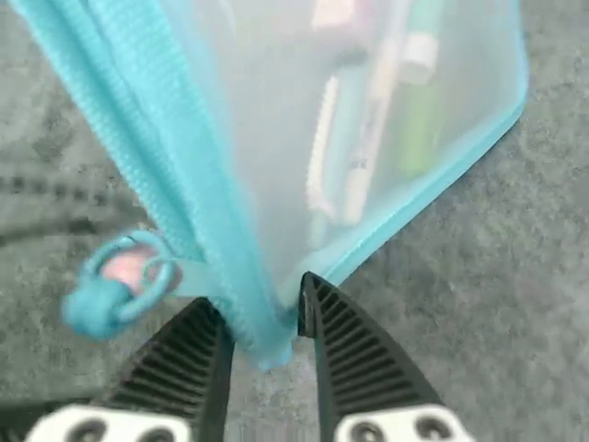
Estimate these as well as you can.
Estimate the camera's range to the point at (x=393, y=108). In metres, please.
Estimated at 0.200 metres.

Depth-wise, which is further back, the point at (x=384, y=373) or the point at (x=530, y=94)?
Farther: the point at (x=530, y=94)

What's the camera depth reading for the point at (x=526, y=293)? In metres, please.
Roughly 0.215 metres.

